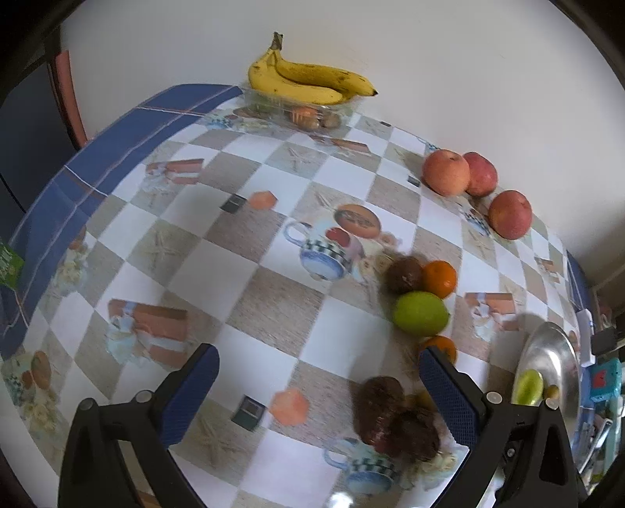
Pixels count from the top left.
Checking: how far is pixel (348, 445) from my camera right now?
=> 6.0 in
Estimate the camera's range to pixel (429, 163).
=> 11.0 in
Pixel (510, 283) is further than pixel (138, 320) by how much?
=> 3.0 in
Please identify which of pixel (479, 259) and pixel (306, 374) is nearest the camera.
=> pixel (306, 374)
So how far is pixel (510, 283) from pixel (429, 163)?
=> 7.8 in
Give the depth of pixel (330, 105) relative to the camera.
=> 10.9 in
